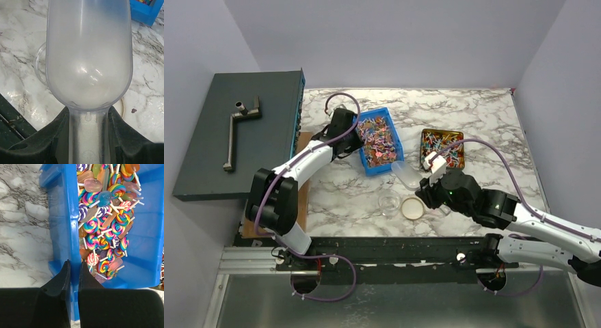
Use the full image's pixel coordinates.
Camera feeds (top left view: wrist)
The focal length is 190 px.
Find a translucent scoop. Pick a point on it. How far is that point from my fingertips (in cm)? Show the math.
Where the fingertips would meet: at (91, 110), depth: about 14.9 cm
Translucent scoop: at (88, 46), depth: about 11.7 cm
Forward = object depth - fingertip depth = 11.7 - 14.9 = -3.2 cm
Right of the fingertips: about -0.1 cm
Down from the fingertips: about -4.4 cm
Total distance = sqrt(forward^2 + right^2 + down^2) = sqrt((-3.2)^2 + (-0.1)^2 + (-4.4)^2) = 5.4 cm
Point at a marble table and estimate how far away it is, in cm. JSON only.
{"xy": [1, 21], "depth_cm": 36.2}
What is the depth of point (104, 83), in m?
0.12
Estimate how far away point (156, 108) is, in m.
0.33
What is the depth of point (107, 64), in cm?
11.8
